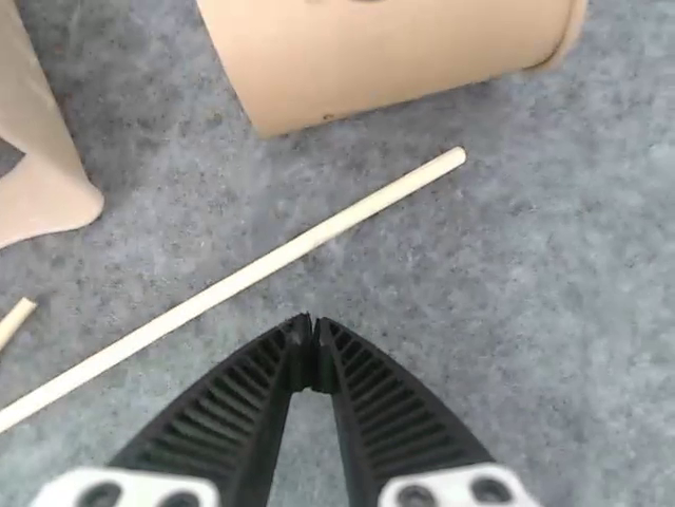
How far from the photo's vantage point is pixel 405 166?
0.160 m

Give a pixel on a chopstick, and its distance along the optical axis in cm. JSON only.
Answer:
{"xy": [265, 269], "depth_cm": 14.8}

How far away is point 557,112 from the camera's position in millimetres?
164

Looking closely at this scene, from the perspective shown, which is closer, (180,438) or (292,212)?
(180,438)

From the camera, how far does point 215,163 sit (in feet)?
0.532

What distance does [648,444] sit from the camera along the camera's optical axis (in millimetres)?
142

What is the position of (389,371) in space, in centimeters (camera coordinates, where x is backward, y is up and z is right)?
(-10.8, -2.7, 1.0)

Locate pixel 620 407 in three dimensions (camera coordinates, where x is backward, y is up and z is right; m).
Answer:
(-0.145, -0.046, 0.083)

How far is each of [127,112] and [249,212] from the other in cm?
5.7

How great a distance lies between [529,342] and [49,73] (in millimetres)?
188

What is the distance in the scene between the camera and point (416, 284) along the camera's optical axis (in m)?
0.151

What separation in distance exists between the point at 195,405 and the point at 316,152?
9.4cm

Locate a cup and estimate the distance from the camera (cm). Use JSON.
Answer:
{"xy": [390, 48], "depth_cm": 11.7}

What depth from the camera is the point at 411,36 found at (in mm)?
116

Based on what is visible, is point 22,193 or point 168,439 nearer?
point 168,439

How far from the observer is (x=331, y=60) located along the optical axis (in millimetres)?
118

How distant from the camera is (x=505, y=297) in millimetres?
151

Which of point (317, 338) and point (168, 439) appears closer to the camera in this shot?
point (168, 439)
